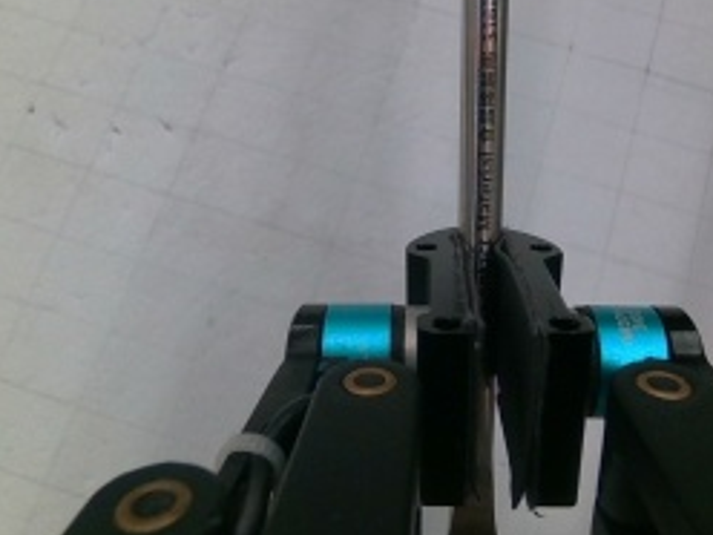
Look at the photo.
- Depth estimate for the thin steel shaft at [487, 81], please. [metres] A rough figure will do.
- 0.09m or so.
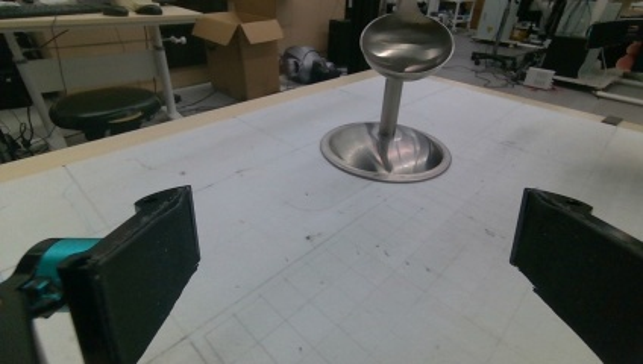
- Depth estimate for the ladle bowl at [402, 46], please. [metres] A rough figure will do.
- 0.31m or so.
